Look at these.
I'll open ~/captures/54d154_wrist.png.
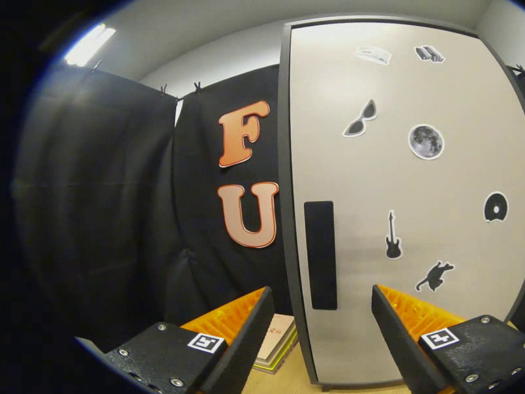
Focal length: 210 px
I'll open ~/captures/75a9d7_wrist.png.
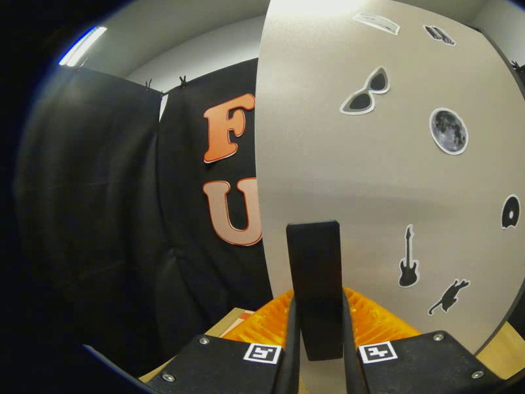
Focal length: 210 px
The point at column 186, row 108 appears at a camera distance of 35.7 inches.
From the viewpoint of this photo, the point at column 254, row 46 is 30.8 inches away.
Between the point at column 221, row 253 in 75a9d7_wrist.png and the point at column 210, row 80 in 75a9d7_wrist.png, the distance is 34.7 inches.
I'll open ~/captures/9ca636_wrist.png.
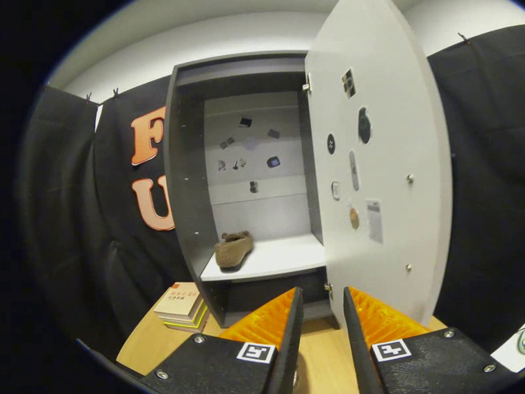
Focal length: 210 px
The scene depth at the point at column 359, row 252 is 9.9 inches.
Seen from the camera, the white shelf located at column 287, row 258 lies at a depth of 20.5 inches.
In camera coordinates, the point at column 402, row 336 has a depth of 2.5 inches.
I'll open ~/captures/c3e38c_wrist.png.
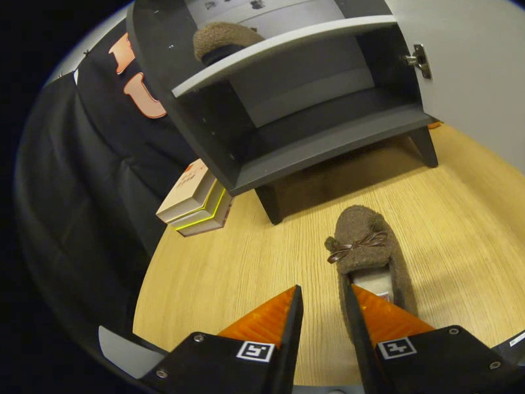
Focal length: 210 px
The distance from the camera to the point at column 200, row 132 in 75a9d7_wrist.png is 33.9 inches.
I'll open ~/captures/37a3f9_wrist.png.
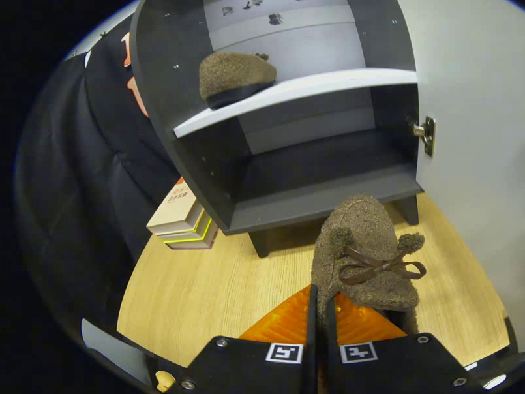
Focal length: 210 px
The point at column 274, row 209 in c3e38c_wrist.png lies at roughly 15.7 inches from the camera.
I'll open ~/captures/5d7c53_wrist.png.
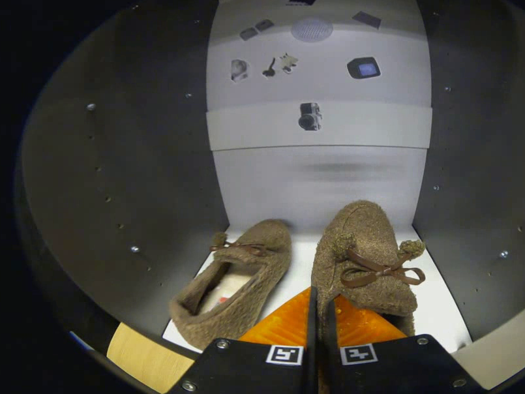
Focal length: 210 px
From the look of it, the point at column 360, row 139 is 10.3 inches from the camera.
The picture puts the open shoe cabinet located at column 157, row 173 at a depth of 8.8 inches.
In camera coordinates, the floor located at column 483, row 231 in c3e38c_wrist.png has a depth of 6.0 inches.
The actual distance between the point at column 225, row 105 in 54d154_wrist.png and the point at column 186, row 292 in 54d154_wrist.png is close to 40.5 inches.
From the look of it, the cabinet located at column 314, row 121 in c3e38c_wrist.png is 15.5 inches from the camera.
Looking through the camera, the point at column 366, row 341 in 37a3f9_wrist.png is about 2.4 inches away.
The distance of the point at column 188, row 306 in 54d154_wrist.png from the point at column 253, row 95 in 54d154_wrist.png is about 45.8 inches.
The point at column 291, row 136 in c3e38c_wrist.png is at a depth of 15.0 inches.
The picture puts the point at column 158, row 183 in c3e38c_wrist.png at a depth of 35.8 inches.
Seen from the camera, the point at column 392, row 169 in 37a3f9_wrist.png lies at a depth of 12.1 inches.
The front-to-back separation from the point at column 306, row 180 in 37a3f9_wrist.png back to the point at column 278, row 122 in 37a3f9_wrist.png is 4.9 inches.
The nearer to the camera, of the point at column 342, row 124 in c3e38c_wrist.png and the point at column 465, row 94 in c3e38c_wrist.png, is the point at column 465, row 94 in c3e38c_wrist.png.
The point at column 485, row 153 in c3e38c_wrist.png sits 8.9 inches from the camera.
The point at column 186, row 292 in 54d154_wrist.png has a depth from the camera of 36.2 inches.
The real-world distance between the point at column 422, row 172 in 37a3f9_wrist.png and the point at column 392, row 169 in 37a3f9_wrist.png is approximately 3.0 inches.
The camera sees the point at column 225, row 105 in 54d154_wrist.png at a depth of 36.2 inches.
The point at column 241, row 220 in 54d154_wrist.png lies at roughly 34.2 inches from the camera.
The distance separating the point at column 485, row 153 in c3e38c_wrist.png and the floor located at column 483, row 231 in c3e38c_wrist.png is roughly 8.6 inches.
